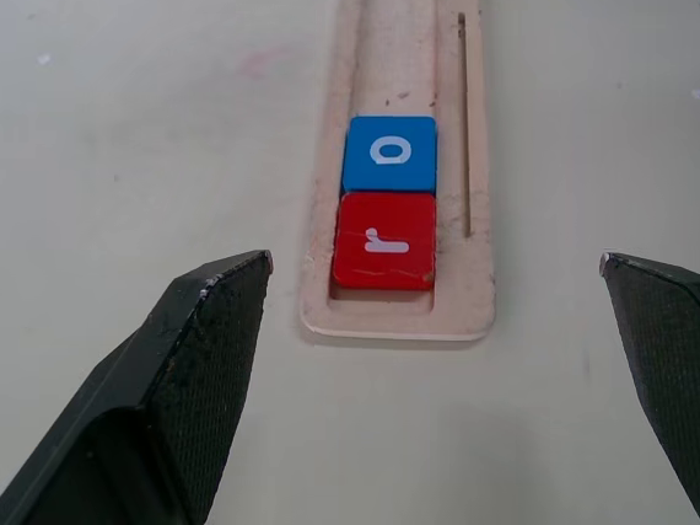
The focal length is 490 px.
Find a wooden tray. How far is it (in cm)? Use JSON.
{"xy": [408, 52], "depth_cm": 20.0}
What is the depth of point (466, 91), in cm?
18.8
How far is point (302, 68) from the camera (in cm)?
19.9
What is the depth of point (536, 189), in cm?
17.1
